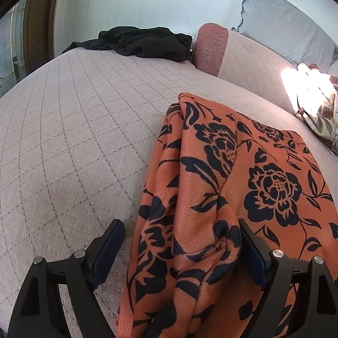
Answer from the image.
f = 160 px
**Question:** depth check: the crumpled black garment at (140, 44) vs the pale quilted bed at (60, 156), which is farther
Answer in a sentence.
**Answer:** Given the crumpled black garment at (140, 44) and the pale quilted bed at (60, 156), the farther one from the lens is the crumpled black garment.

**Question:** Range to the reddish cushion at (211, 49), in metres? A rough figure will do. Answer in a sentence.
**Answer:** In camera coordinates, the reddish cushion at (211, 49) has a depth of 0.44 metres.

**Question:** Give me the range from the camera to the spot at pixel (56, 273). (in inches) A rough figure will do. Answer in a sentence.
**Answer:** Seen from the camera, the spot at pixel (56, 273) lies at a depth of 2 inches.

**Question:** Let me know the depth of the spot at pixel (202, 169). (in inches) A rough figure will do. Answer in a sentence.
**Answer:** The range from the camera to the spot at pixel (202, 169) is 4 inches.

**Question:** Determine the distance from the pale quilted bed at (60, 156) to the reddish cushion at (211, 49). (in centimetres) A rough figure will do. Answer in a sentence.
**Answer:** The 3D distance between the pale quilted bed at (60, 156) and the reddish cushion at (211, 49) comes to 58 centimetres.

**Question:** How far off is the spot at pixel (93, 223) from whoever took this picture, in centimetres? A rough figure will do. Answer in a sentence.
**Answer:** Relative to the camera, the spot at pixel (93, 223) sits at a depth of 12 centimetres.

